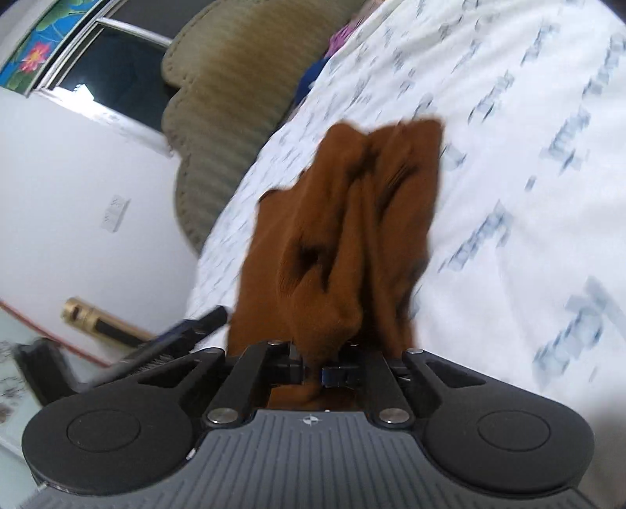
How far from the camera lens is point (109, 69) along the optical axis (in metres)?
1.13

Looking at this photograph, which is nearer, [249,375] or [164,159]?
[249,375]

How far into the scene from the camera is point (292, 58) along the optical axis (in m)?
1.33

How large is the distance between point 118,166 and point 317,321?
4.864ft

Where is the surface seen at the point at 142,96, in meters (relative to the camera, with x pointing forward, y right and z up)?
(1.211, -0.918, 0.904)

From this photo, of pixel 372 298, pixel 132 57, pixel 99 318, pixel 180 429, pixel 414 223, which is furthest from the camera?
pixel 132 57

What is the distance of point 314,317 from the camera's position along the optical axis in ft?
0.33

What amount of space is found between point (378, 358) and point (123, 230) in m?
1.44

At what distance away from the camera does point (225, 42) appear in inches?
46.39

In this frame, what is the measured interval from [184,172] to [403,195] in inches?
51.77

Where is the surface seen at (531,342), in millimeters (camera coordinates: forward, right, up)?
(75, 76, -27)

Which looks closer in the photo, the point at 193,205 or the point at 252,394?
the point at 252,394

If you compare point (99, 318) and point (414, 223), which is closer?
point (414, 223)

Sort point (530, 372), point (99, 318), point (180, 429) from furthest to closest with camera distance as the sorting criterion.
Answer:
1. point (99, 318)
2. point (530, 372)
3. point (180, 429)

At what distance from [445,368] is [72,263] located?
1.57 m

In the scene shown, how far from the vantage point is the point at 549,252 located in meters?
0.08

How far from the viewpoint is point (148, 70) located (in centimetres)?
120.0

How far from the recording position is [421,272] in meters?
0.13

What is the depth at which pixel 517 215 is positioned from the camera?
0.10 metres

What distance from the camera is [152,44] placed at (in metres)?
1.10

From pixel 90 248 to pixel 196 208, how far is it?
58.2 centimetres

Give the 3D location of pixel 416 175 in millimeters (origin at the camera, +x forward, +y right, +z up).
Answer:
(142, 56, 46)

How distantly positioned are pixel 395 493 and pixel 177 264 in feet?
4.66
